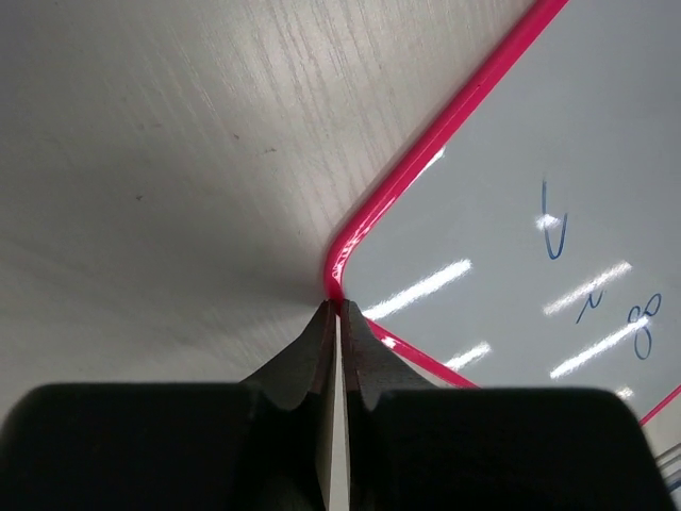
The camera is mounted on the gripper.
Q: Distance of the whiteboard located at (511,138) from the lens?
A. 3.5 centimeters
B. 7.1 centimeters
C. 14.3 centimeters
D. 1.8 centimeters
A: C
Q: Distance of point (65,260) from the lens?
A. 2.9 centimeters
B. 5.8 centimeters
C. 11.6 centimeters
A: C
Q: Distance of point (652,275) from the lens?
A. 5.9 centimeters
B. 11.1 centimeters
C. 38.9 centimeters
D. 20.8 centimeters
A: D
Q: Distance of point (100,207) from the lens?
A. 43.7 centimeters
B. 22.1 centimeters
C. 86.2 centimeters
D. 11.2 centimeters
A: D
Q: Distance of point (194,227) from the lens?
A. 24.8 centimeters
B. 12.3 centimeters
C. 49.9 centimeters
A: B
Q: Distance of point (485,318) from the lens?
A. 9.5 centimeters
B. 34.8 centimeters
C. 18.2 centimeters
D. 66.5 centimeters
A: C
